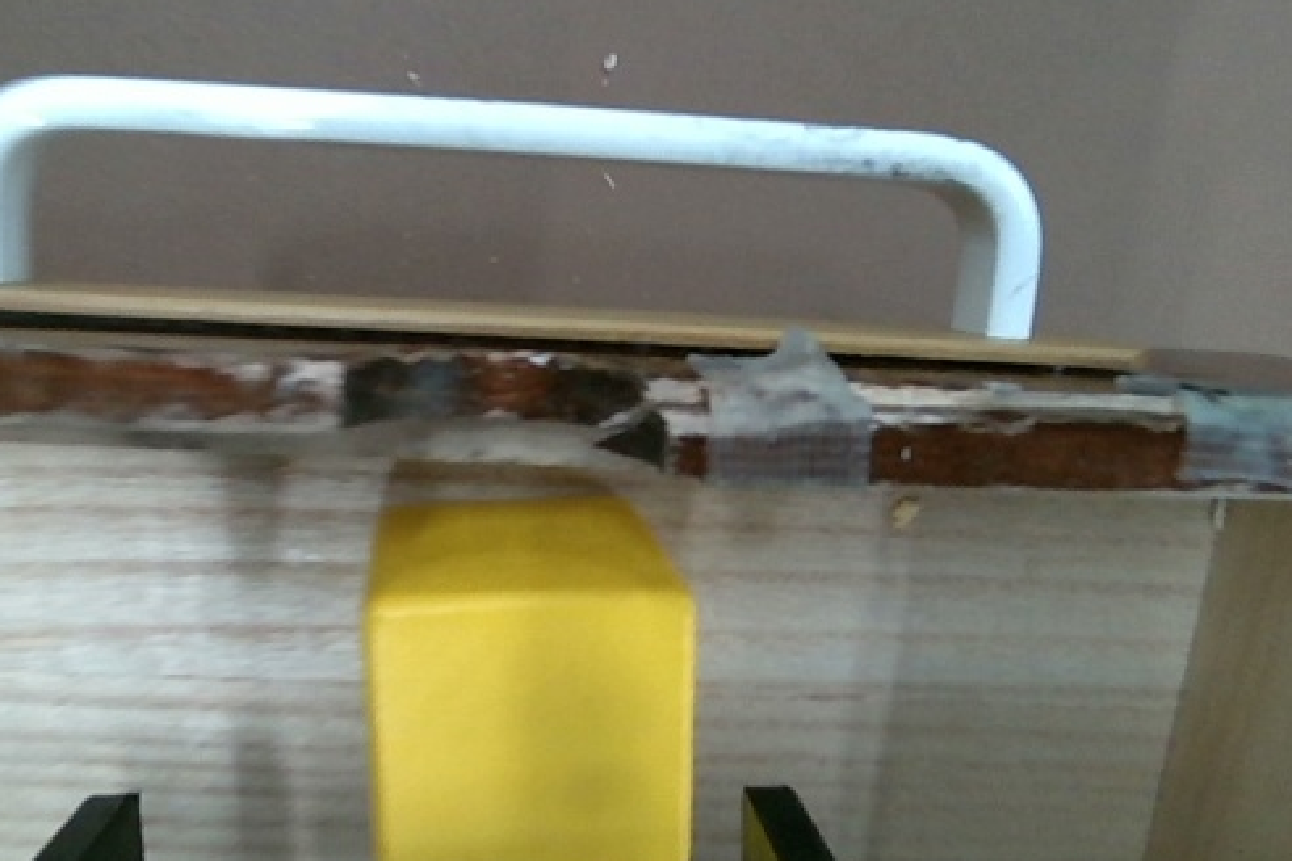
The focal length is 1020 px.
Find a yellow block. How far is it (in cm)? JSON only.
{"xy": [531, 631], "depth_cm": 14.3}
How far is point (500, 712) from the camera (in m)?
0.14
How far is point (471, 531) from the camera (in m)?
0.17
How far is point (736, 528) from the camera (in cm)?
19.7
